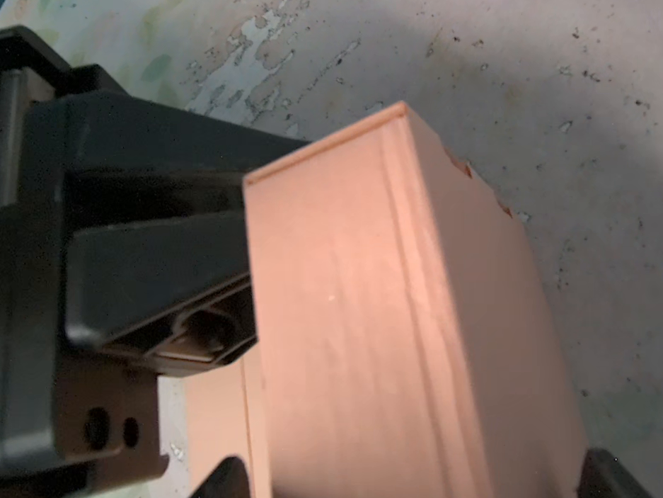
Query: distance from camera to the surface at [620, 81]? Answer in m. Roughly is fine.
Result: Looks like 0.16 m.
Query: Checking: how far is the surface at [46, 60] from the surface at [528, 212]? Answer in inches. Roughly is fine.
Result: They're about 6 in apart.
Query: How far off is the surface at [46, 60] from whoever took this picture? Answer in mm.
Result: Roughly 132 mm from the viewpoint.
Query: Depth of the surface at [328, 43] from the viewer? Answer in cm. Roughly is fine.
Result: Somewhere near 24 cm.
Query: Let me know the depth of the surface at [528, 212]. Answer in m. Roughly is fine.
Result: Looks like 0.17 m.
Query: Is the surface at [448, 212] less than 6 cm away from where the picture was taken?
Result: No.
